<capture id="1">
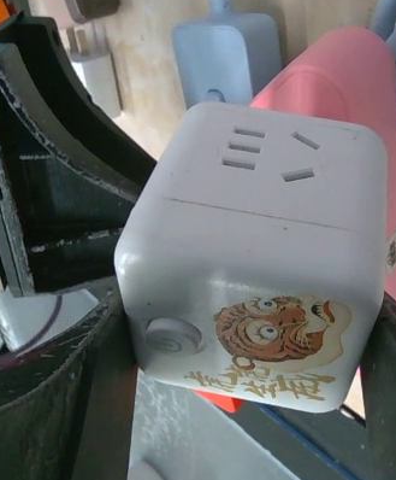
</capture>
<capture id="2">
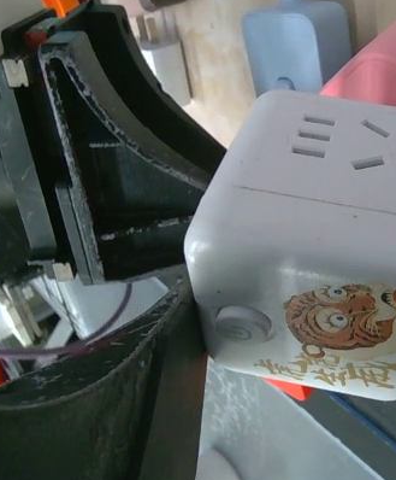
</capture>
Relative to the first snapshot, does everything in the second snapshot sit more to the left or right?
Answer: Right.
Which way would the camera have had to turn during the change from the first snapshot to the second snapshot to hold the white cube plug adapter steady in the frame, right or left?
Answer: Right.
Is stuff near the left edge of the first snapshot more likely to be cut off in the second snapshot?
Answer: No.
